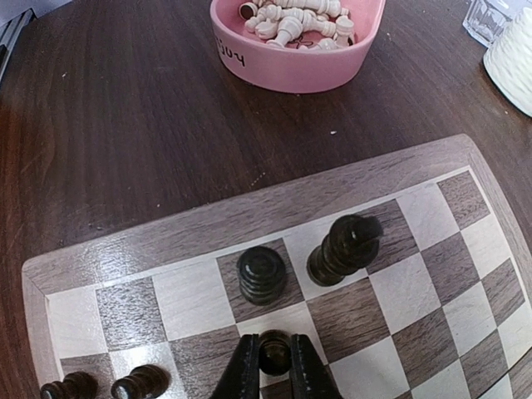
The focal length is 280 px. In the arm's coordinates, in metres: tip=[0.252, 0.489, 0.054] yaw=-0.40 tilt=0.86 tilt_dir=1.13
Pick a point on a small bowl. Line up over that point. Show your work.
Small bowl: pixel (288, 70)
Spot straight below the gripper: (274, 348)
Gap right in the picture ≈ 0.013 m
Gap up in the picture ≈ 0.155 m
Picture right, in the arm's axes = (cos(yaw), sin(yaw)) = (cos(-0.40), sin(-0.40)) = (0.921, -0.389)
Picture up, in the arm's axes = (-sin(yaw), cos(yaw)) = (0.389, 0.921)
Move = gap right × picture right + gap up × picture up = 0.013 × (0.921, -0.389) + 0.155 × (0.389, 0.921) = (0.072, 0.138) m
Goal = tip + move = (0.252, 0.489) + (0.072, 0.138) = (0.324, 0.627) m
Length of the move = √(0.072² + 0.138²) = 0.156 m
Lined up already (within 0.02 m)? 0.156 ≥ 0.02, so no
